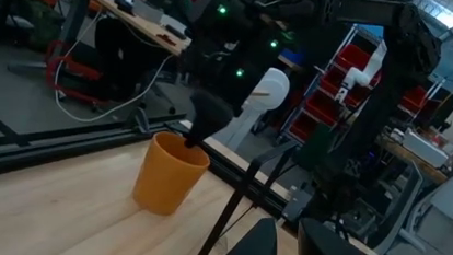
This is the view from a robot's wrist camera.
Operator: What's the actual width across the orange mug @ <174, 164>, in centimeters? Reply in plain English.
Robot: Measured across, the orange mug @ <174, 164> comes to 7.5 centimeters.
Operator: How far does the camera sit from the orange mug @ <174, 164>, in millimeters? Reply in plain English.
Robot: The distance between the lens and the orange mug @ <174, 164> is 479 millimeters.
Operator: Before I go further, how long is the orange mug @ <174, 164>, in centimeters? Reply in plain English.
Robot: Tip to tip, the orange mug @ <174, 164> measures about 11.0 centimeters.
